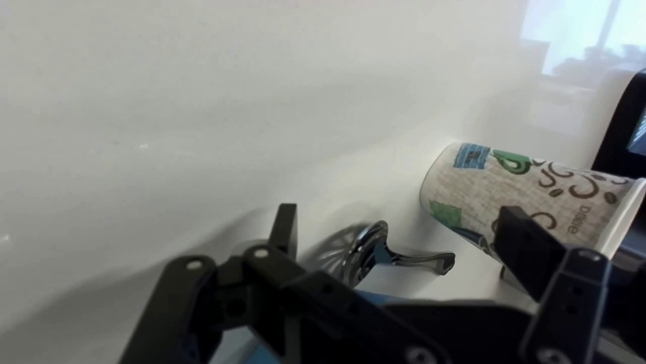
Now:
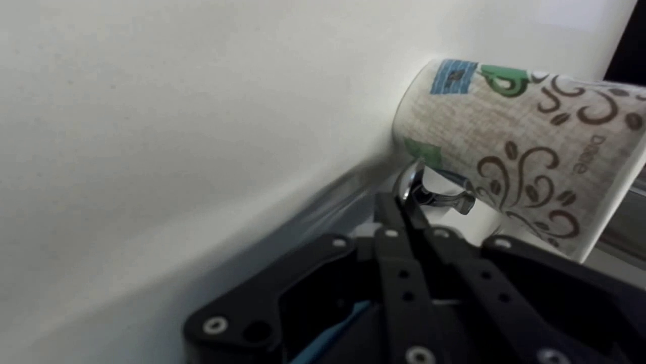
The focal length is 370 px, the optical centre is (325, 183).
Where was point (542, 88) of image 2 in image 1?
[541, 169]
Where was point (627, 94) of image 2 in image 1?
[604, 179]
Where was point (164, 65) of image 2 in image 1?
[290, 123]
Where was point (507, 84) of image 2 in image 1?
[515, 164]
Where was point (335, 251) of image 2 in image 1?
on the gripper
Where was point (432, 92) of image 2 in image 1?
[454, 165]
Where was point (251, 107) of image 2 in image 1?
[331, 159]
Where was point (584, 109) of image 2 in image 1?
[574, 187]
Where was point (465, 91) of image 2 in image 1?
[482, 167]
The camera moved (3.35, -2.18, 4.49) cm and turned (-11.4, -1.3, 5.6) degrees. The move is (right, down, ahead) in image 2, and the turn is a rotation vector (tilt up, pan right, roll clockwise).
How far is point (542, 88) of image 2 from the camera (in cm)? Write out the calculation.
In image 1: (541, 169)
Lens distortion: small
Without the rotation = (541, 169) rotated by (11.4, 1.3, -5.6) degrees = (554, 70)
Shift in y = 70 - 88 = -18 px
Pixels from centre = 70 - 183 = -113 px
Depth = (focal length × move down - pixels from centre × move ahead) / shift = (370 × (-2.18) - (-113) × 4.49) / (-18) = (-806.6 - (-507.37)) / (-18) = -299.23 / (-18) = 16.6 cm
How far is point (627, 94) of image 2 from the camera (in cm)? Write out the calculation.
In image 1: (604, 179)
Lens distortion: small
Without the rotation = (604, 179) rotated by (11.4, 1.3, -5.6) degrees = (621, 74)
Shift in y = 74 - 94 = -20 px
Pixels from centre = 74 - 183 = -109 px
Depth = (focal length × move down - pixels from centre × move ahead) / shift = (370 × (-2.18) - (-109) × 4.49) / (-20) = (-806.6 - (-489.41)) / (-20) = -317.19 / (-20) = 15.9 cm
